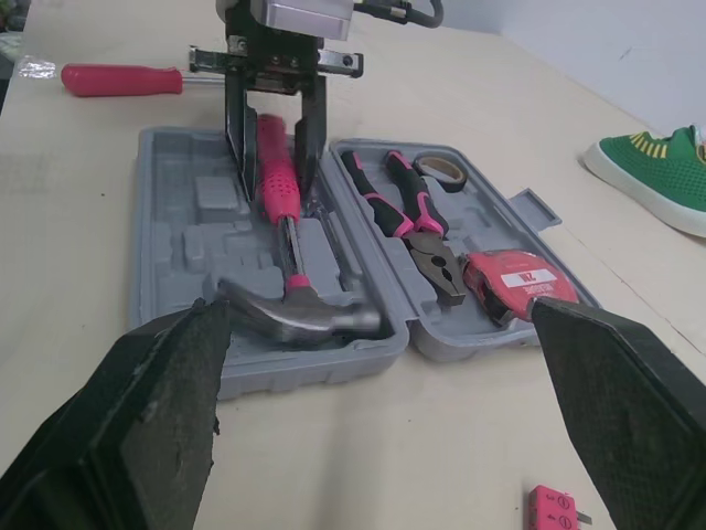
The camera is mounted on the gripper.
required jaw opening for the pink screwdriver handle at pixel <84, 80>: 2.3 centimeters.
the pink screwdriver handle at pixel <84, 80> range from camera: 32.6 centimeters.
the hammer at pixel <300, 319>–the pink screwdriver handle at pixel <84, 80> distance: 27.6 centimeters.
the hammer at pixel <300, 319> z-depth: 19.1 centimeters.
